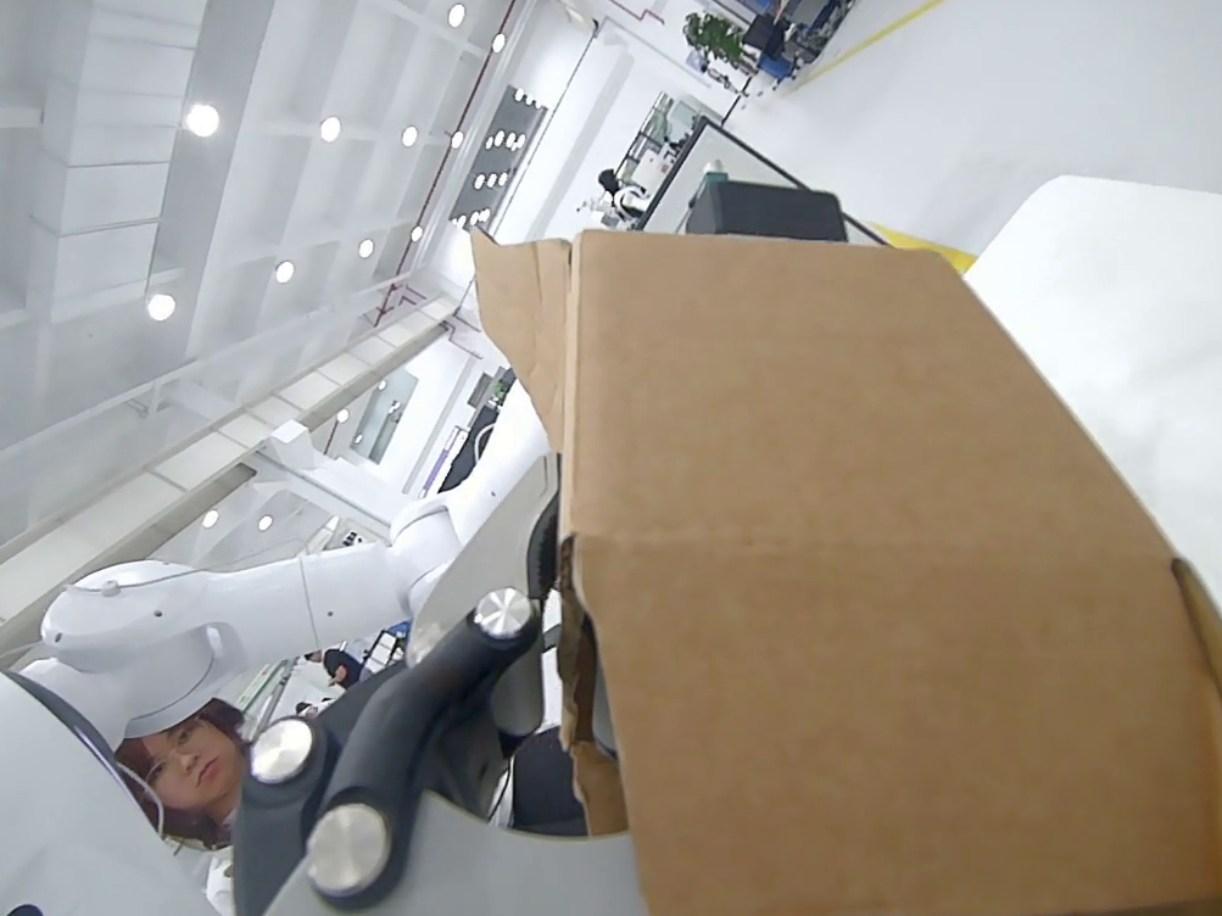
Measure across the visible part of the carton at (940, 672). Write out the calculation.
Actual span ≈ 8.4 cm
Edges: (581, 790), (1199, 588)
Span in the image = √((1199 - 581)² + (790 - 588)²) = 650 px
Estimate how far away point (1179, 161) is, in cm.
98.7
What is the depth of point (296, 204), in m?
5.07
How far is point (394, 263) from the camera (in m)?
6.54
